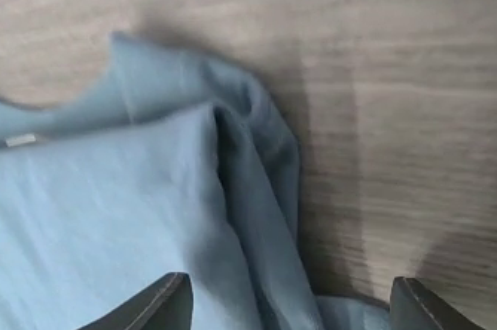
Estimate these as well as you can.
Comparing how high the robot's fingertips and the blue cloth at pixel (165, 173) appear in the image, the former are lower.
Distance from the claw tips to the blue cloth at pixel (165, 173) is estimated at 5.3cm.
